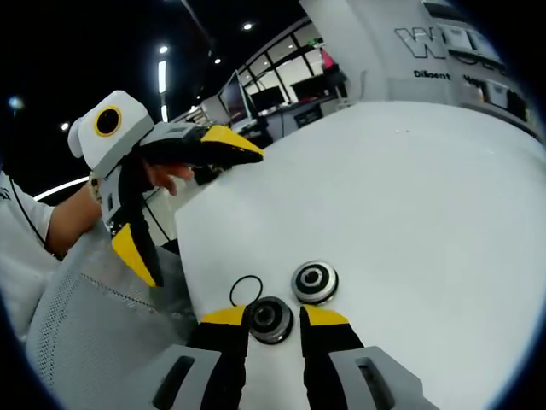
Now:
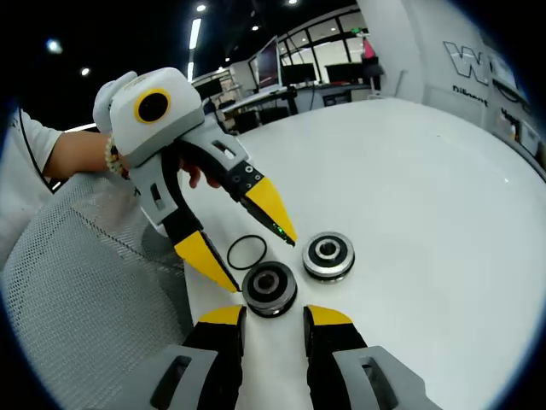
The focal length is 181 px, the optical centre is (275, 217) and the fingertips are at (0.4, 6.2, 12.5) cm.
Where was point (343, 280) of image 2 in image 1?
[332, 300]
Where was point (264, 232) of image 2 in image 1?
[258, 271]
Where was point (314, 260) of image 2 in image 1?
[302, 289]
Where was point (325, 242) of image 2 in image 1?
[308, 271]
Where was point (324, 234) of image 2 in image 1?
[307, 264]
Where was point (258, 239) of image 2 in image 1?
[254, 278]
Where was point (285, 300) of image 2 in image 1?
[283, 327]
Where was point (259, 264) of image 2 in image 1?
[258, 300]
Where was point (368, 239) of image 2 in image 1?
[350, 255]
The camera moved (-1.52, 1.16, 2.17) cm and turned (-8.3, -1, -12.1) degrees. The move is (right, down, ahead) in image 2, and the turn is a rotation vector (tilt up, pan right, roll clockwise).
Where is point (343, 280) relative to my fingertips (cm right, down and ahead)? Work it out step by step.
In image 1: (332, 300)
Lens distortion: large, but it has little effect on this depth
Without the rotation = (332, 300) rotated by (8.3, 1, 12.1) degrees = (317, 280)
Shift in x = 317 - 343 = -26 px
Pixels from centre = 317 - 275 = 42 px
Depth = (focal length * move right - pixels from centre * move ahead) / shift = (181 * (-1.52) - 42 * 2.17) / (-26) = (-275.12 - 91.14) / (-26) = -366.26 / (-26) = 14.1 cm
Right of the camera ~ 5.8 cm
Down from the camera ~ 5.4 cm
From the fingertips = (right, down, depth) - fingertips = (5.8, 5.4, 14.1) - (0.4, 6.2, 12.5) = (5.4, -0.8, 1.6) cm
Would closing now pinch that exact spot? no
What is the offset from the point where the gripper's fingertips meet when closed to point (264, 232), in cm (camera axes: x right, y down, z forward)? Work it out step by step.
In image 1: (258, 271)
Lens distortion: too large to triangulate
Depth ~ 19.4 cm
Right of the camera = (x - centre x) * depth / focal length = (264 - 275) * 19.4 / 181 = -1.2 cm
Down from the camera = (y - centre y) * depth / focal length = (232 - 217) * 19.4 / 181 = 1.6 cm
From the fingertips = (right, down, depth) - fingertips = (-1.2, 1.6, 19.4) - (0.4, 6.2, 12.5) = (-1.6, -4.6, 6.9) cm
Would closing now pinch that exact spot? no
